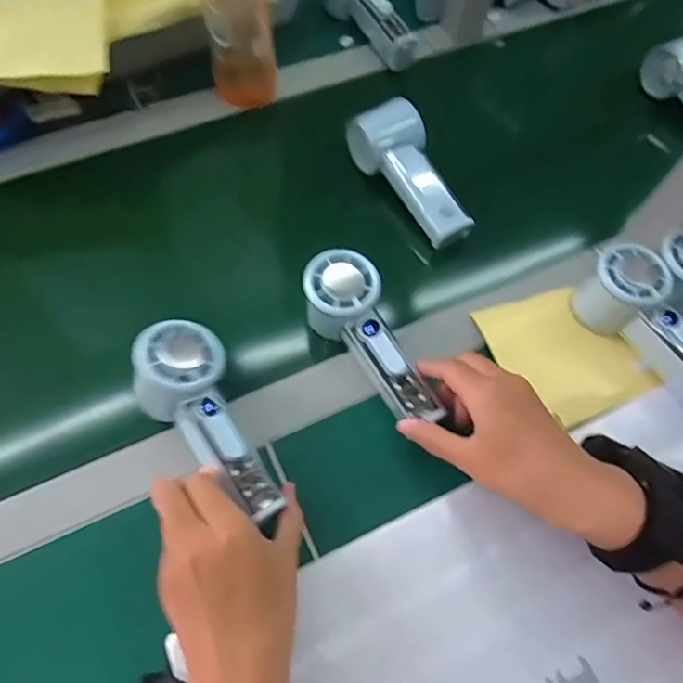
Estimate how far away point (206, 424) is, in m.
0.344
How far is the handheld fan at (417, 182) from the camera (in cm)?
49.9
